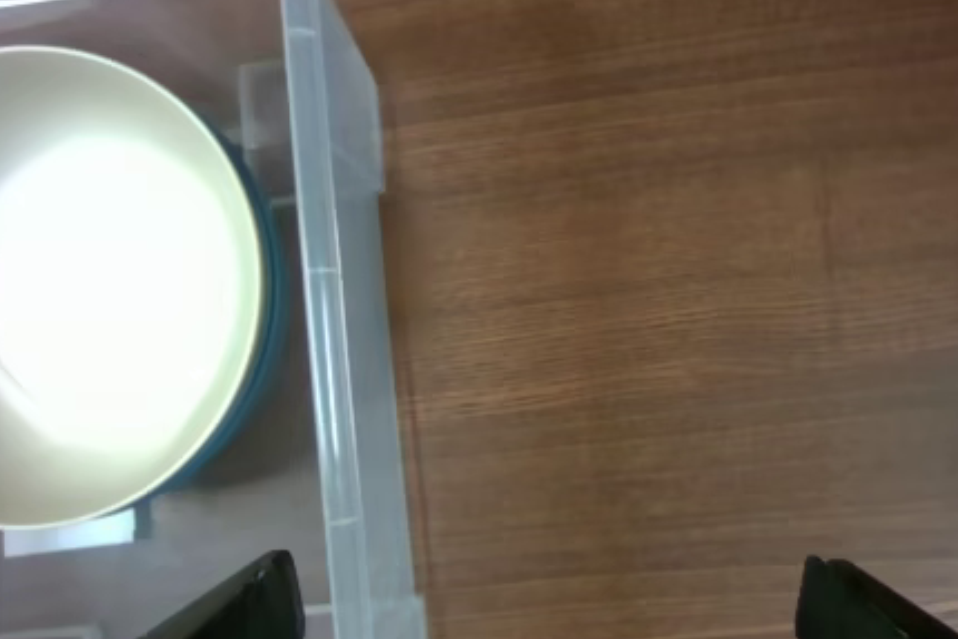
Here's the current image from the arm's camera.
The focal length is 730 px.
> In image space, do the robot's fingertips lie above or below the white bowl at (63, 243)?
Below
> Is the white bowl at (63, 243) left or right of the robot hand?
Left
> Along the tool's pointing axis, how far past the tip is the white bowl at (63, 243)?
Roughly 26.4 centimeters
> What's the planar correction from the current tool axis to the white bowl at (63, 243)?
25.1 centimeters left, 4.0 centimeters down
